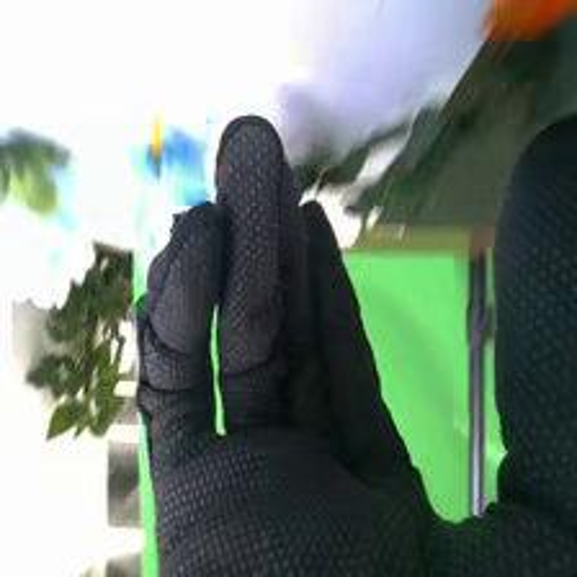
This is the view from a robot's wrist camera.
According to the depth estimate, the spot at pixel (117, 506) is 3.6 metres from the camera.
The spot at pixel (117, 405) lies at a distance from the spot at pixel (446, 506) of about 2.9 metres.
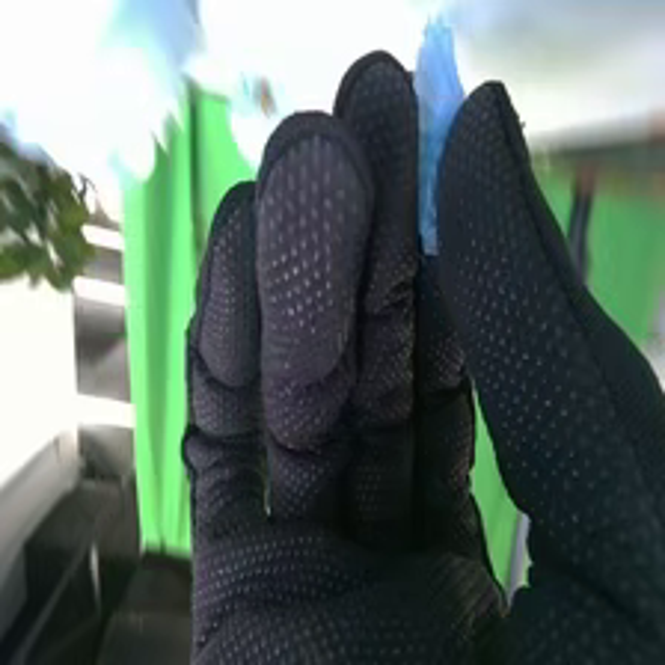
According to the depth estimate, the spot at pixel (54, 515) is 2.9 metres from the camera.
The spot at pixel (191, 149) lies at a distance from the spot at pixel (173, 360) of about 0.5 metres.
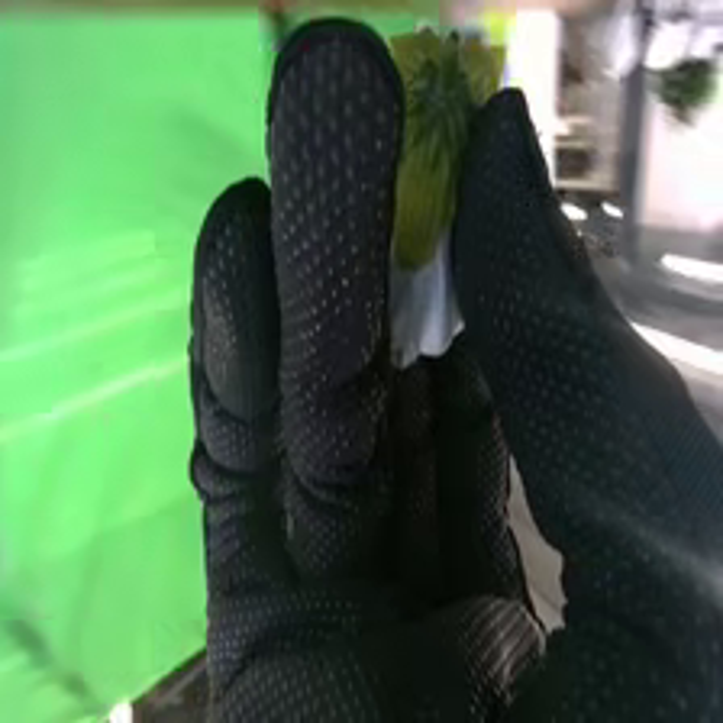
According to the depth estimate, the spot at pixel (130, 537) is 1.1 metres from the camera.
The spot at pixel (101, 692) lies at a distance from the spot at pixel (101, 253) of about 0.8 metres.
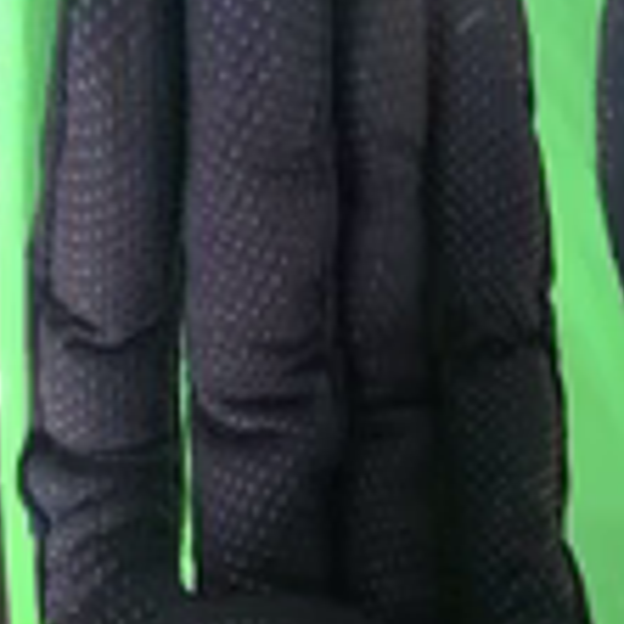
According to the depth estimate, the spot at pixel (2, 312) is 1.3 metres from the camera.
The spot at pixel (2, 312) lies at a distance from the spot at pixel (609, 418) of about 1.2 metres.
